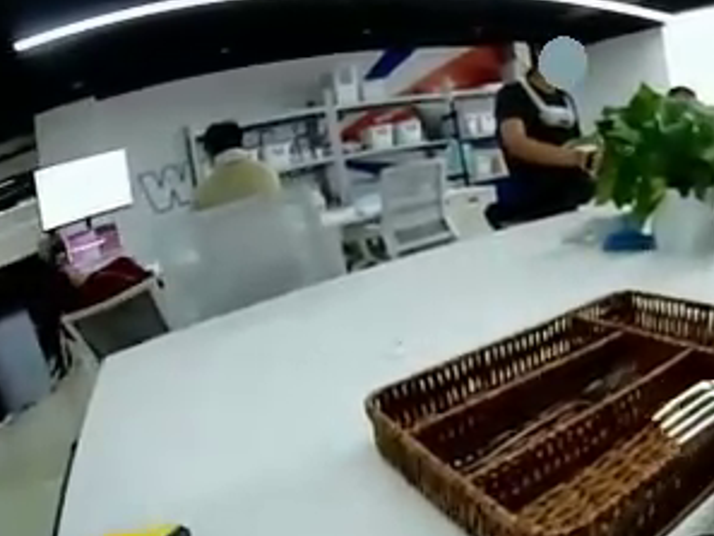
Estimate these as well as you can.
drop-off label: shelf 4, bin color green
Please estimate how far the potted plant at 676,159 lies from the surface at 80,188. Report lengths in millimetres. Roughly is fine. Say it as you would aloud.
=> two thousand nine hundred seventy-four millimetres
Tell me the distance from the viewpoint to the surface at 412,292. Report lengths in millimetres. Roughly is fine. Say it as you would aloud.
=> nine hundred millimetres
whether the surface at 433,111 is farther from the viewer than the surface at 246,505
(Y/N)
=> Y
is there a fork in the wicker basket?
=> yes, there is
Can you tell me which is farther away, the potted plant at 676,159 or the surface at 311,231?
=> the surface at 311,231
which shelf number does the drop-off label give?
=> shelf 4
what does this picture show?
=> an office space seen across a white table that has a brown woven basket and a green plant on it, with people in the background.
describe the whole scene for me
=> a brown wicker tray with divided sections sits on a white table, with a fork in it and a leafy green plant in a white pot further back. behind the table is an office area with mesh-backed chairs, shelves and a bright screen on the left. one person in a yellowish top is facing away, and another in a dark t-shirt is near the plant.
